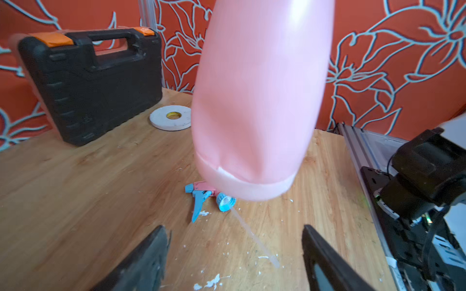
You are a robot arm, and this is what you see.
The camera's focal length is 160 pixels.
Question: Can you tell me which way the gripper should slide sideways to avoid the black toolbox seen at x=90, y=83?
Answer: right

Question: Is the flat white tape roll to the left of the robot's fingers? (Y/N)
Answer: Y

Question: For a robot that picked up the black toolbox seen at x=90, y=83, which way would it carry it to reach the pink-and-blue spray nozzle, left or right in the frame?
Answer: right

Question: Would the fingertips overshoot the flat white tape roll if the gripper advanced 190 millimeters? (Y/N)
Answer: N

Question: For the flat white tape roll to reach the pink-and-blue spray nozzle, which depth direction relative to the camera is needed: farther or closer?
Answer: closer

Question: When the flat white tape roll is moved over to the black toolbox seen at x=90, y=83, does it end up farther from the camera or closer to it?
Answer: closer

